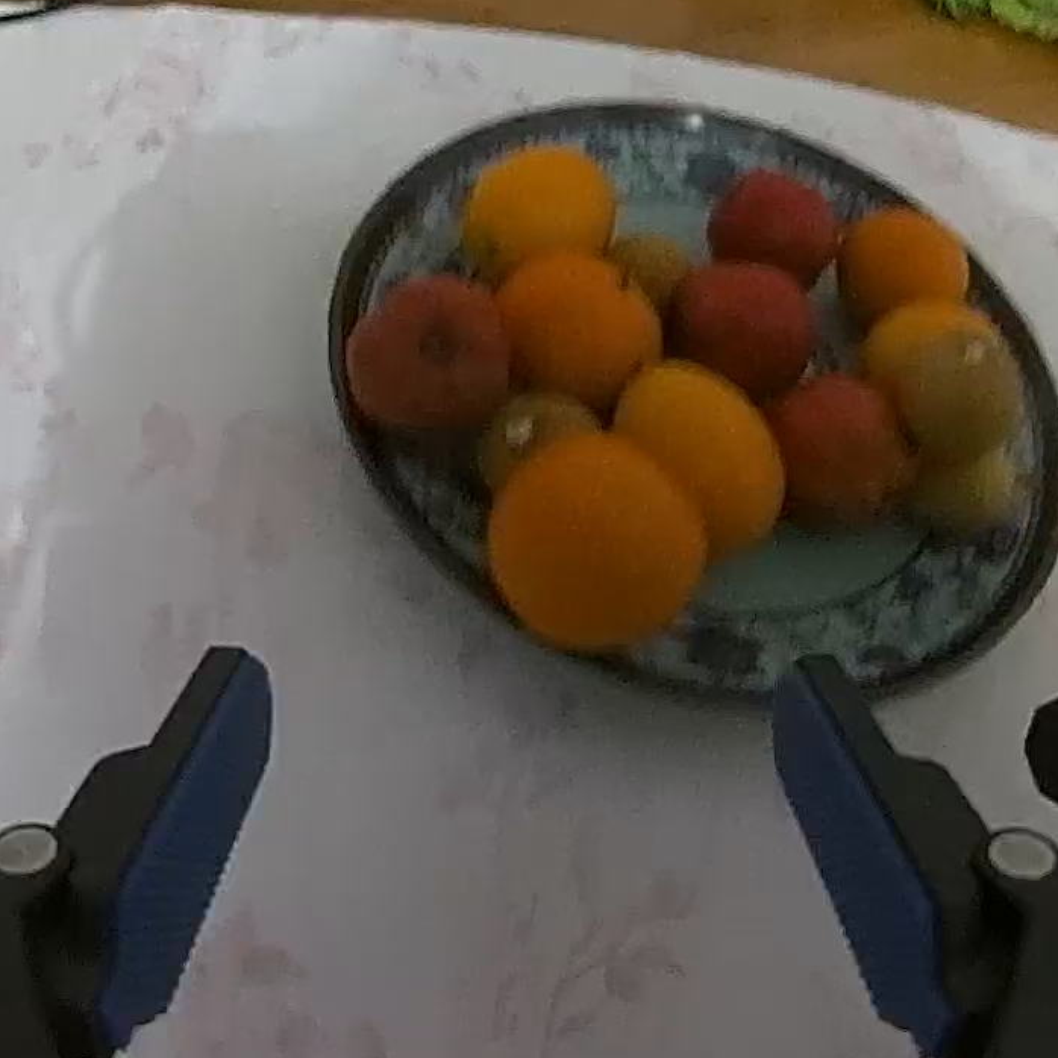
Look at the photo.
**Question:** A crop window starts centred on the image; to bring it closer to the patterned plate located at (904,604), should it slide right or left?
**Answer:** Right

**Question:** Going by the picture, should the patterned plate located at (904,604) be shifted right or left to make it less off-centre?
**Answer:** Left

